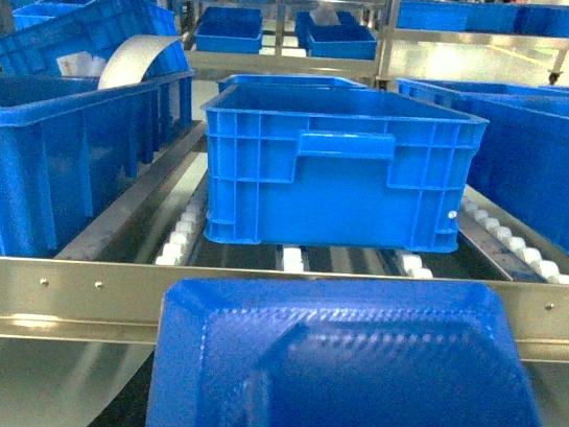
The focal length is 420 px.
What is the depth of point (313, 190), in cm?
48.1
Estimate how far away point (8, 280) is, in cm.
41.6
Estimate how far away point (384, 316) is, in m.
0.076
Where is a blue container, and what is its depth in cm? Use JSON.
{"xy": [355, 167], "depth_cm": 46.7}
